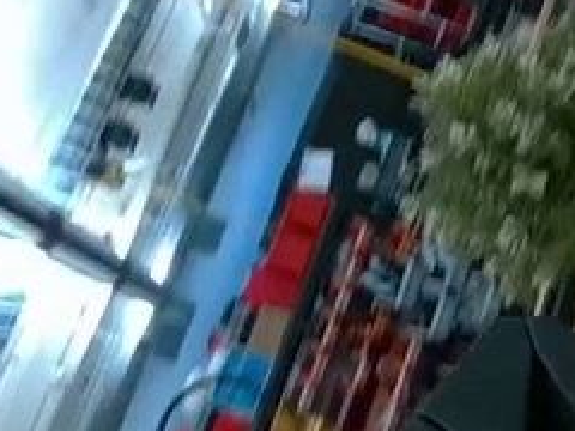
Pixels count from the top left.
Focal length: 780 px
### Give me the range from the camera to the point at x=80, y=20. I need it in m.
4.601

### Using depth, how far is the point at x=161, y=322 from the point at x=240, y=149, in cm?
115.0

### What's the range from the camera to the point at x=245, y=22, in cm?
486.4

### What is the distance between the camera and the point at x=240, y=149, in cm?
497.3

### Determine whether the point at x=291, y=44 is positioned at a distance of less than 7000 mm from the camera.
Yes

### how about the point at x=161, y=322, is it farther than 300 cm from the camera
Yes

